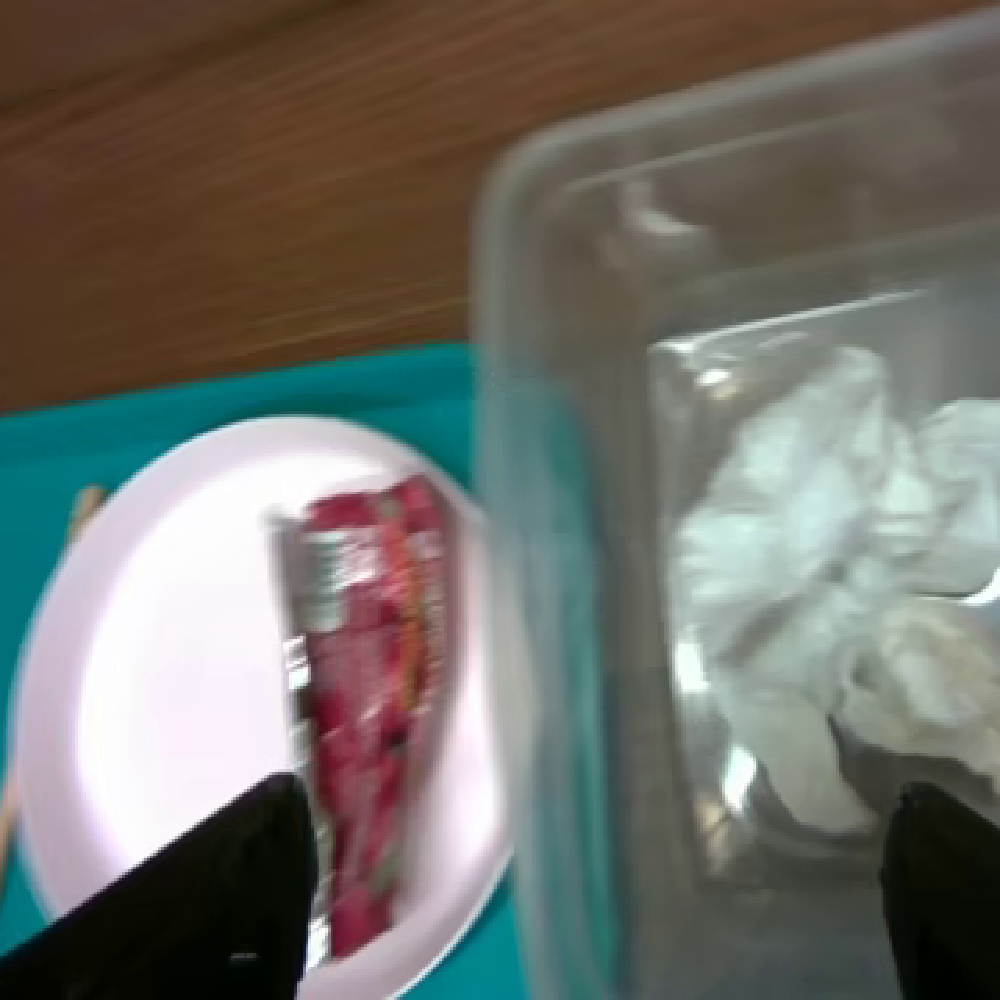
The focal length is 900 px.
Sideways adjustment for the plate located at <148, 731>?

Best guess: 15.5 centimeters to the left.

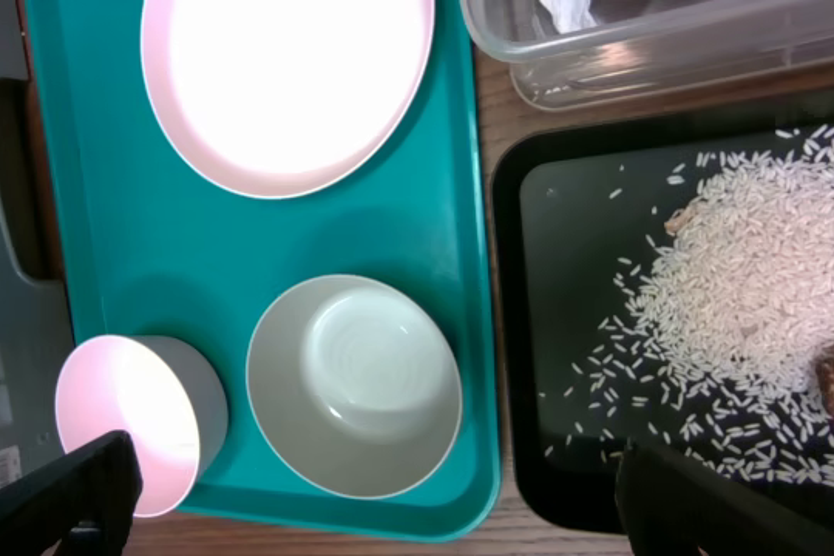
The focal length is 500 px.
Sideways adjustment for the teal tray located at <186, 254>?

Best guess: 13.2 centimeters to the left.

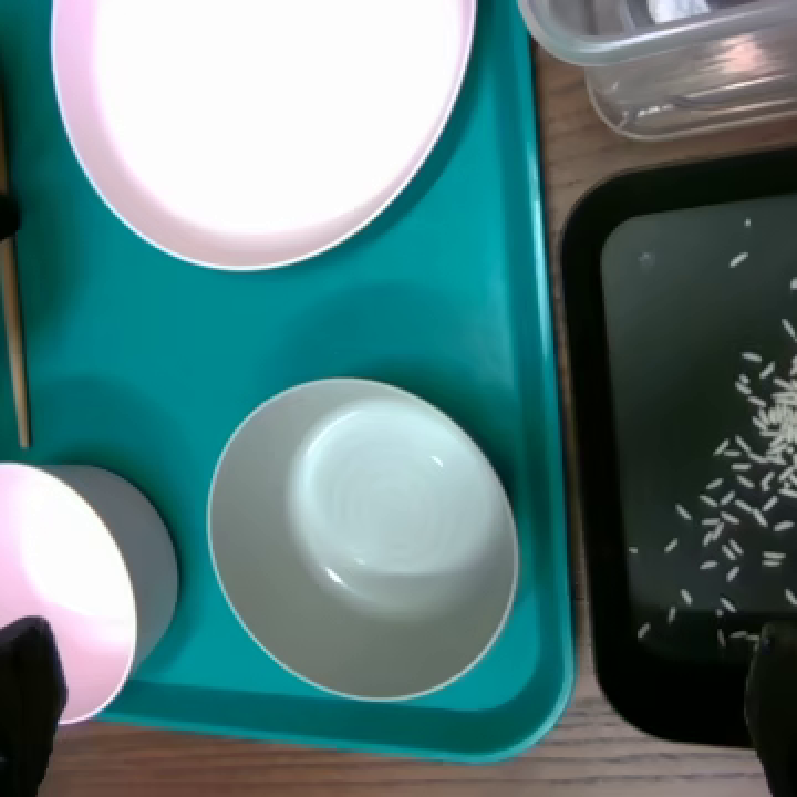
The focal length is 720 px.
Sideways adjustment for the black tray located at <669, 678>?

Best guess: 10.2 centimeters to the right.

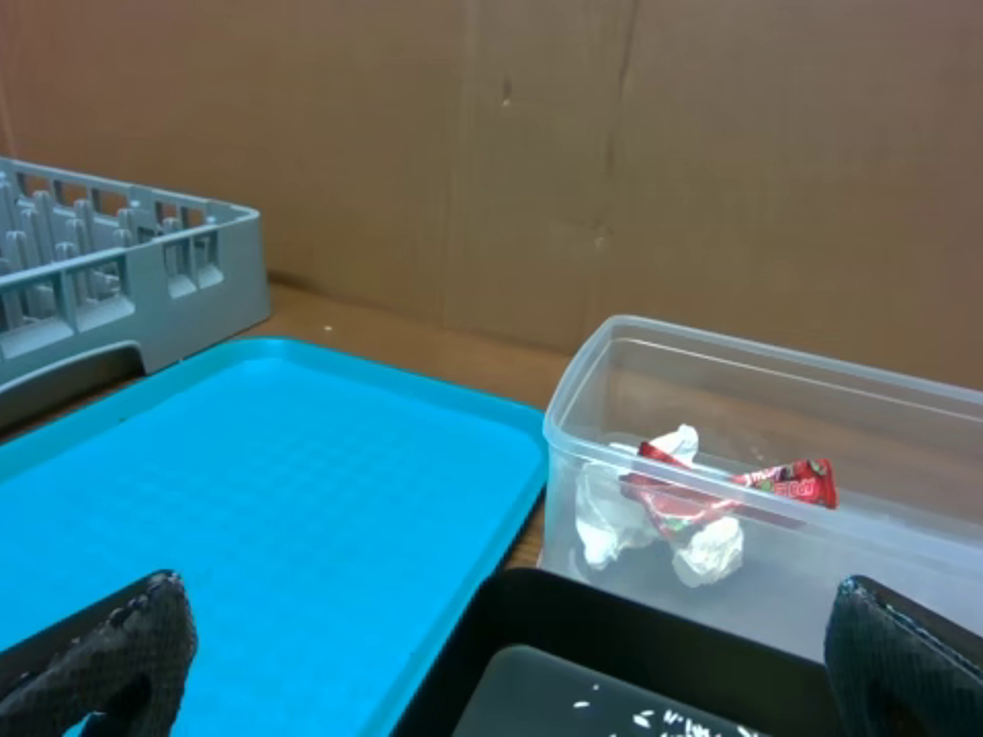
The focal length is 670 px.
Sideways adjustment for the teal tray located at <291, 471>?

Best guess: 14.1 centimeters to the left.

